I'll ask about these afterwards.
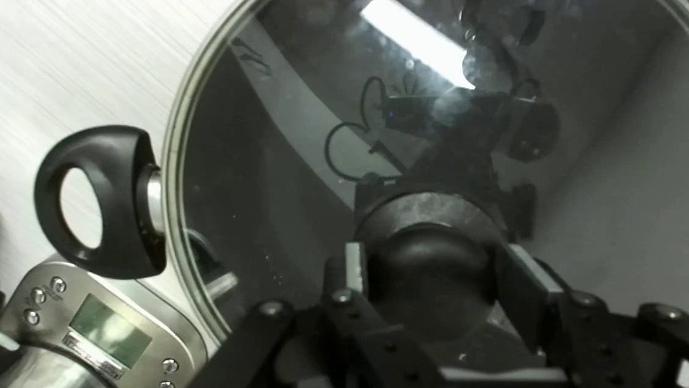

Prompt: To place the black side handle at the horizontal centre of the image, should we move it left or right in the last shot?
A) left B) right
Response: B

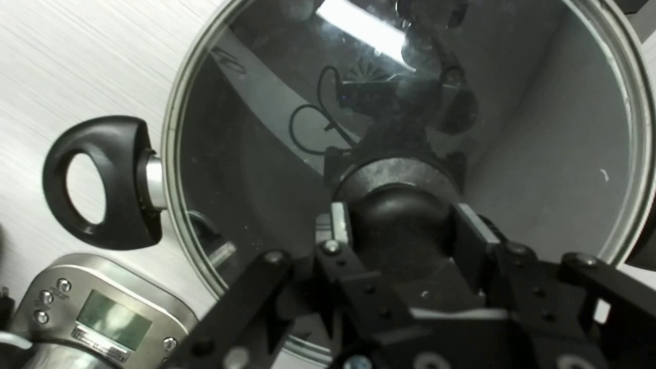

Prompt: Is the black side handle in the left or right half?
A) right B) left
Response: B

